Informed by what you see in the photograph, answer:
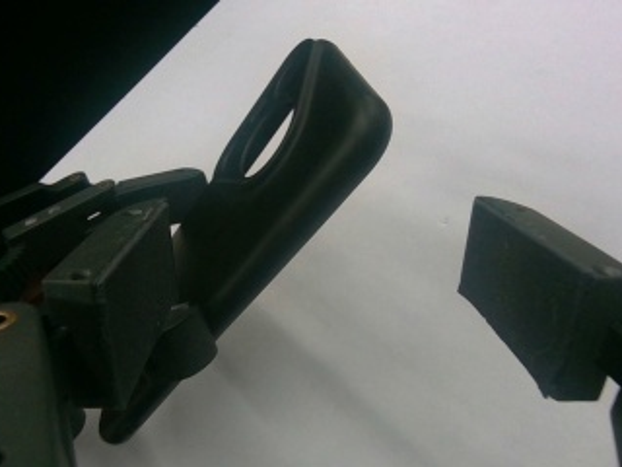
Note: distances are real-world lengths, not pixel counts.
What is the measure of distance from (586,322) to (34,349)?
86 mm

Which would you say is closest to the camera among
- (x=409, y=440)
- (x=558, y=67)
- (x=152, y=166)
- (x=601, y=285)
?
(x=601, y=285)

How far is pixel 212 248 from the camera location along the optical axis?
5.69 inches

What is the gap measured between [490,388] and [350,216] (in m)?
0.121

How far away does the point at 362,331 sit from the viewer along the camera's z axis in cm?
22.0

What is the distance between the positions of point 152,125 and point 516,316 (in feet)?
1.318

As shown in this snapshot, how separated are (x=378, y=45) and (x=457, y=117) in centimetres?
11.4

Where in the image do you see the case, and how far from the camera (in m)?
(286, 195), 0.119 m

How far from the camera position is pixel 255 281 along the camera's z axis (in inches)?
4.84

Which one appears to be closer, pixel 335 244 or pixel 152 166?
pixel 335 244

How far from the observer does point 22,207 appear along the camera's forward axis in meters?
0.176

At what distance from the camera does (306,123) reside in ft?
0.404

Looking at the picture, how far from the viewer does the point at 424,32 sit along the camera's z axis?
0.332m

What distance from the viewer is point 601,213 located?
0.208m

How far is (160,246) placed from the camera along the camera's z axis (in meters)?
0.092

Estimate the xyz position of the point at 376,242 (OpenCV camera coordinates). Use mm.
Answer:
(37, 5, 246)

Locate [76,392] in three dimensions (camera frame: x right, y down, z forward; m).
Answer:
(-0.041, 0.028, 0.072)

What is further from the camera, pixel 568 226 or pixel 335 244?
pixel 335 244
